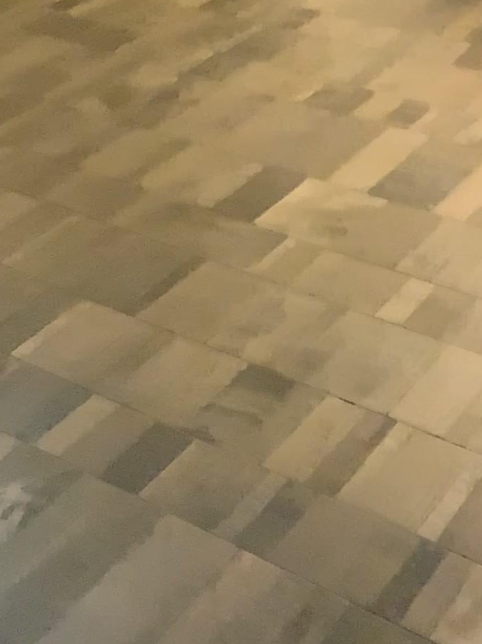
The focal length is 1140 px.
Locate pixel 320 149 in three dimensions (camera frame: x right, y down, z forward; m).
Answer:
(0.35, -0.75, 4.98)

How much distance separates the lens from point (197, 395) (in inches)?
145

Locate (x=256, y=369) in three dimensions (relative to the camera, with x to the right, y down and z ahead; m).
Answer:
(0.05, 0.16, 3.79)

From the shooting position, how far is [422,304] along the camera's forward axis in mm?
4046

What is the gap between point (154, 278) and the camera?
426 cm

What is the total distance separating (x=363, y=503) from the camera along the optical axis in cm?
326

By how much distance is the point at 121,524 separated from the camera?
323 centimetres

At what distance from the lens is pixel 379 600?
297 centimetres

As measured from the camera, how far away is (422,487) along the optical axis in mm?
3302

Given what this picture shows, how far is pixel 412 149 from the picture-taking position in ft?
16.3

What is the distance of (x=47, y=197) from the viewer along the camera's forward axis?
4.77m
